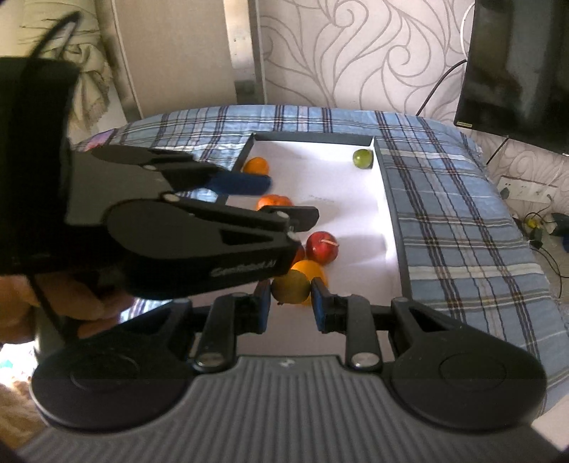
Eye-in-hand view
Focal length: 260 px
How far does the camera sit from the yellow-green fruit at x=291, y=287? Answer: 13.0 centimetres
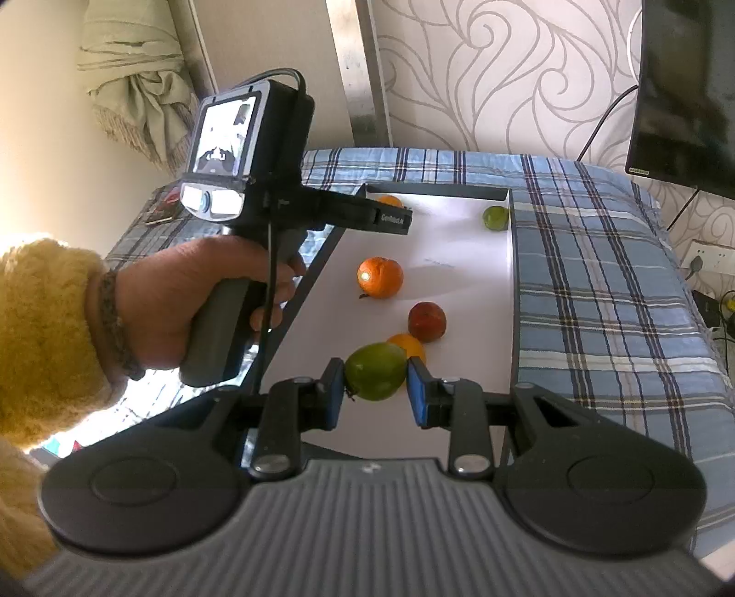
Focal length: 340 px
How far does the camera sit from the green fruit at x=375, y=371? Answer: 13.0 centimetres
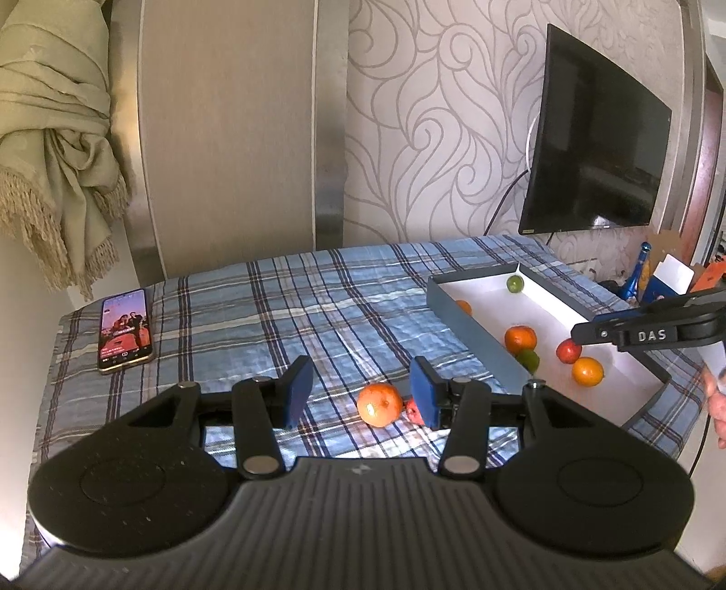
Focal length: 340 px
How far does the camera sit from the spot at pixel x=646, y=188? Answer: 93.3 centimetres
